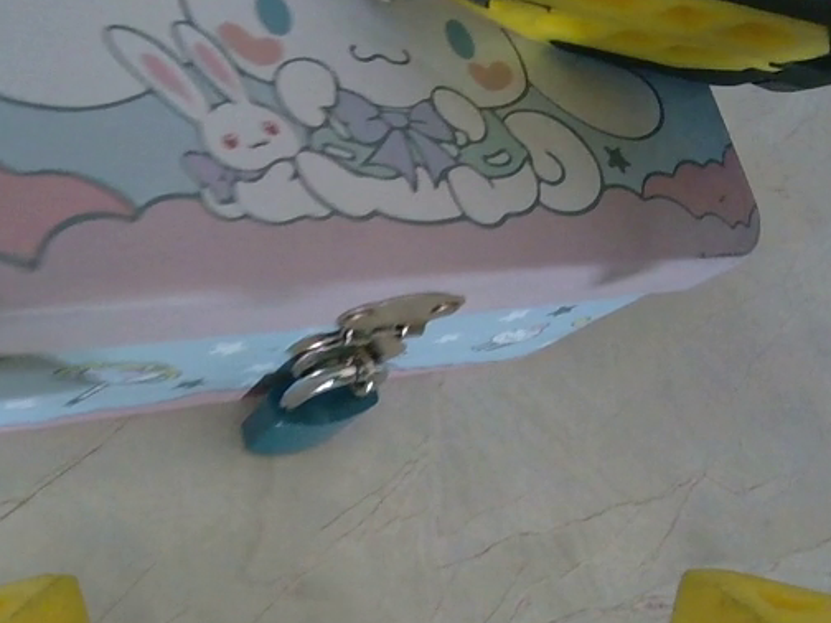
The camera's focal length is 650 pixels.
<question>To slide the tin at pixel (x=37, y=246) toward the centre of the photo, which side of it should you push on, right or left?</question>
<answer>left</answer>
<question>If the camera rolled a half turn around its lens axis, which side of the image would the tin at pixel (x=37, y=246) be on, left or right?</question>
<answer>right</answer>
